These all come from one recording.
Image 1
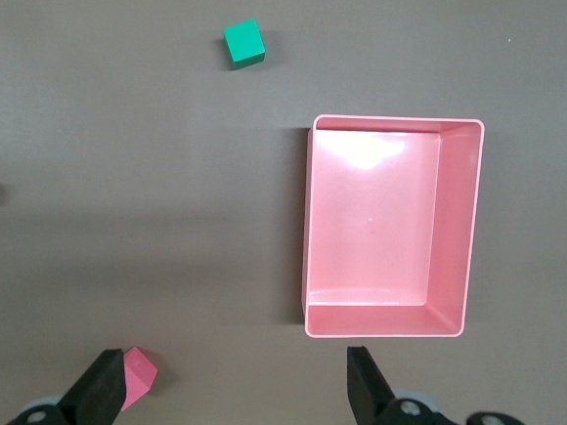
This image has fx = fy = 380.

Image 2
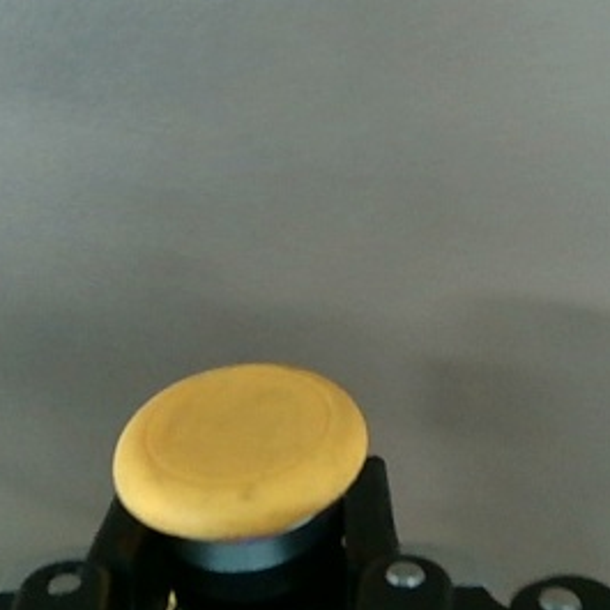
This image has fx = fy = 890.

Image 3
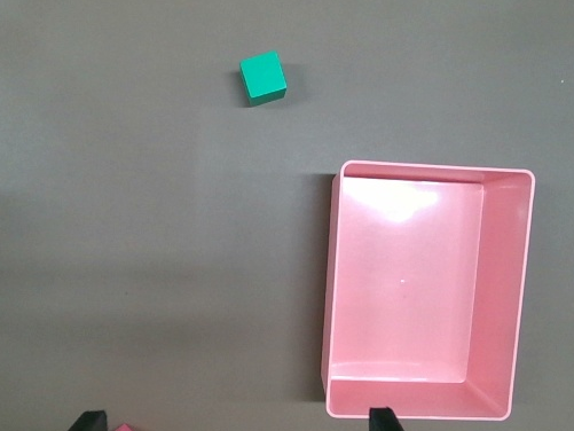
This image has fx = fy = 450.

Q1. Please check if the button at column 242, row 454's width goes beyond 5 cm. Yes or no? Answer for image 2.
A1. No

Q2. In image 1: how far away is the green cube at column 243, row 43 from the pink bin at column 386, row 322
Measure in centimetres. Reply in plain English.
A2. ~47.7 cm

